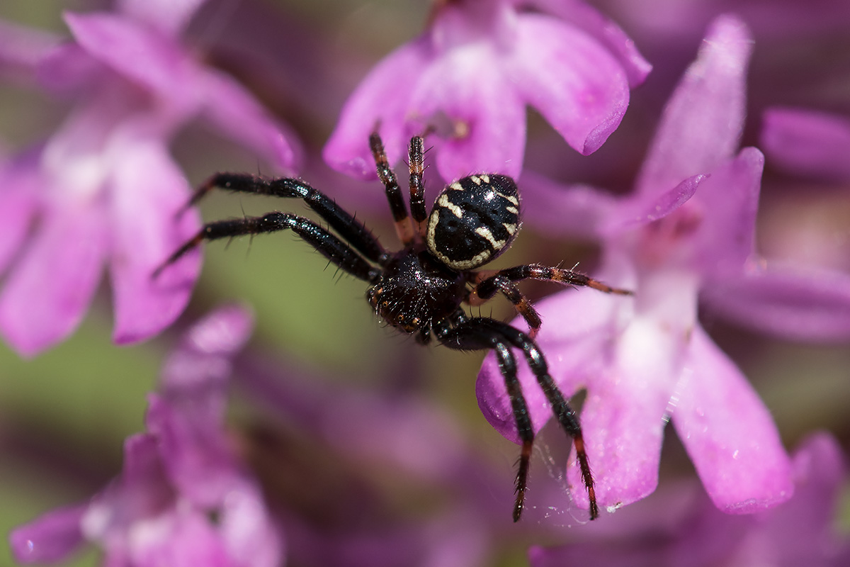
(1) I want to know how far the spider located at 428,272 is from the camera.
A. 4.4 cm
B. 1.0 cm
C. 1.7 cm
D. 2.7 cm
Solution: A.
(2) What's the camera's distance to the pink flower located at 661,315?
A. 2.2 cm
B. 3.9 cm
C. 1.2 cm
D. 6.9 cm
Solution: B.
